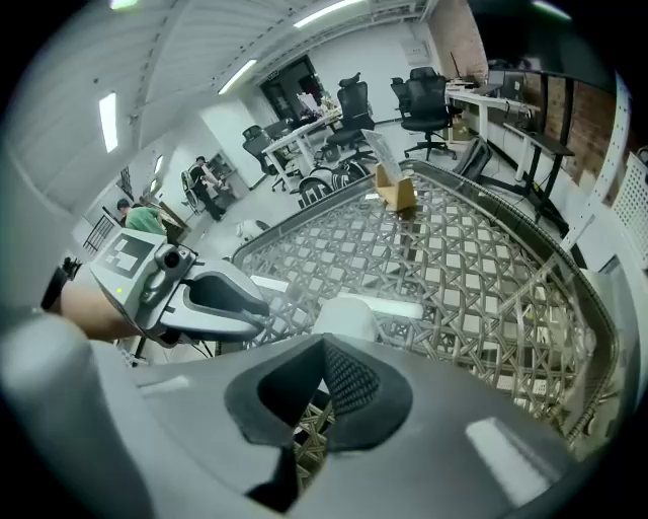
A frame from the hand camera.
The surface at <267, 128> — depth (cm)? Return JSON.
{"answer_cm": 165.9}

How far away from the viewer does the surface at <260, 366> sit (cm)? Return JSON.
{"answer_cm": 6.8}

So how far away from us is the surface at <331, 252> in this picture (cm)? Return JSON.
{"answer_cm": 29.1}

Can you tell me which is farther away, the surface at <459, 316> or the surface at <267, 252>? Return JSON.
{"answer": "surface at <267, 252>"}

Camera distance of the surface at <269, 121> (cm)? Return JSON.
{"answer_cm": 353.1}

